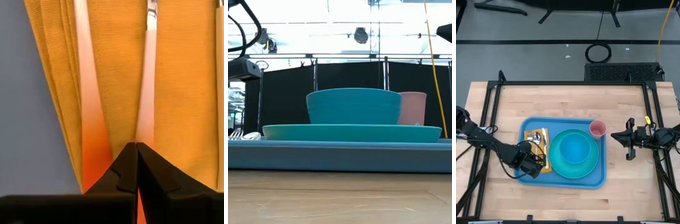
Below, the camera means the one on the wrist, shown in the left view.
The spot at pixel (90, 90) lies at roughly 10.3 cm from the camera.
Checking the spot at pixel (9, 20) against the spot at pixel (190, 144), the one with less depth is the spot at pixel (9, 20).
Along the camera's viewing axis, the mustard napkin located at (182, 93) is 11.6 cm out.
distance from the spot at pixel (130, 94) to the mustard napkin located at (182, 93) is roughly 3.1 cm
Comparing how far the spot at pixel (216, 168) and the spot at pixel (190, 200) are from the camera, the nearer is the spot at pixel (190, 200).
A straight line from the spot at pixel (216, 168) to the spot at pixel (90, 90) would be 9.5 cm long.
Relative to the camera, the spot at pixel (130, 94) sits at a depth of 10.9 cm.
